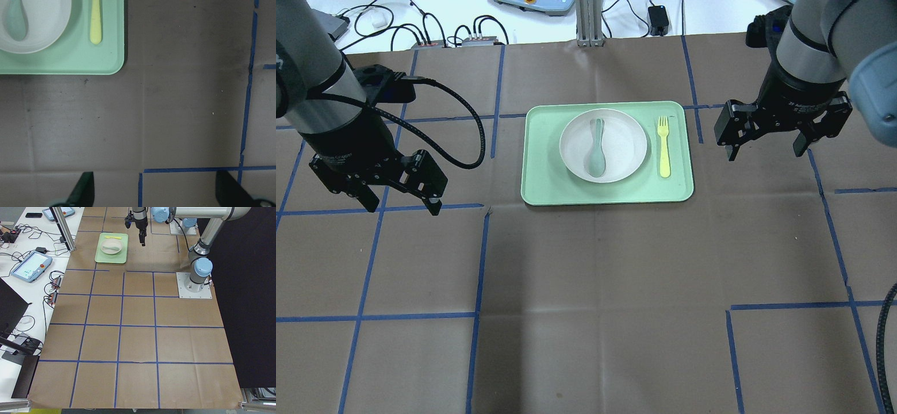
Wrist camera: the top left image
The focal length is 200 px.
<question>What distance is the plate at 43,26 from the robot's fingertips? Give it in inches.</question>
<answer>About 14.7 inches straight-line.</answer>
